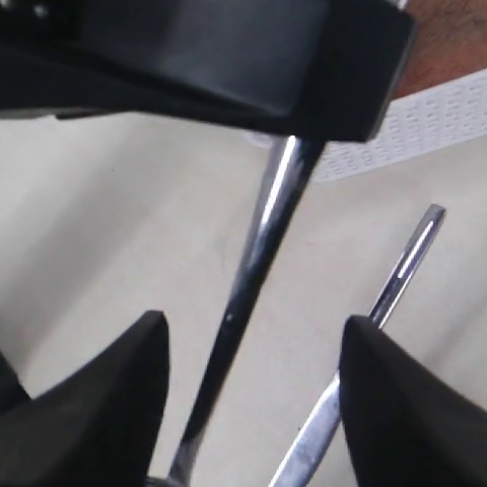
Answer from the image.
Give the lateral move that would center the gripper on the white basket near (446,113).
A) 10.6 centimetres to the left B) 10.6 centimetres to the right
Answer: B
Could you estimate how far the knife near (396,285) is from the fingertips of the gripper?
A) 19.7 centimetres B) 11.7 centimetres
Answer: A
How far is the white basket near (446,113) in front of your fingers, counting only the direction they point?
A) 42.5 centimetres B) 26.3 centimetres C) 16.3 centimetres
Answer: C
Going by the picture from the wrist, should the gripper shift up or shift down to point at the white basket near (446,113)?
A) up B) down
Answer: A
